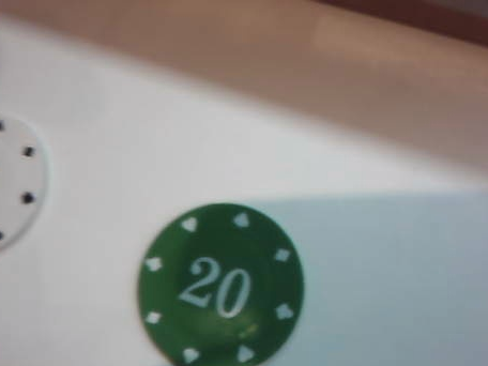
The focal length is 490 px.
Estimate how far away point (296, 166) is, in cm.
11.2
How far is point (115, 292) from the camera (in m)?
0.117
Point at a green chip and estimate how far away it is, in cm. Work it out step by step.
Location: (220, 277)
Edges: (138, 288), (302, 288)
Apparent size = 302 - 138 = 164 px
Actual size ≈ 3.8 cm
Distance from the camera = focal length · actual size / apparent size = 490 · 3.8 / 164 = 11.4 cm
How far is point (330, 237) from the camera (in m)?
0.108
